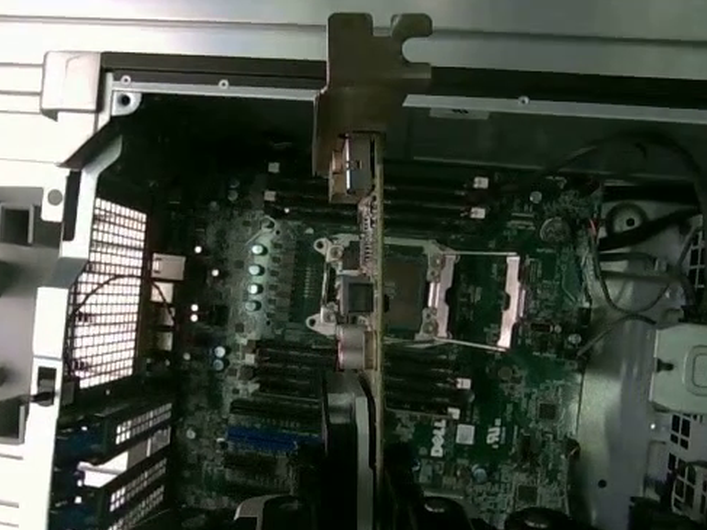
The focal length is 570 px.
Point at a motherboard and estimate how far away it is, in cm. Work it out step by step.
Location: (484, 331)
Edge pixels: (165, 328), (579, 349)
Apparent span = √((579 - 165)² + (349 - 328)²) = 415 px
Physical span ≈ 29.1 cm
Depth = focal length · physical span / apparent span = 570 · 29.1 / 415 = 40.0 cm
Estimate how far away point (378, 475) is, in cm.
13.8
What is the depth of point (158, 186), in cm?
37.1
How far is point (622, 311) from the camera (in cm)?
37.5
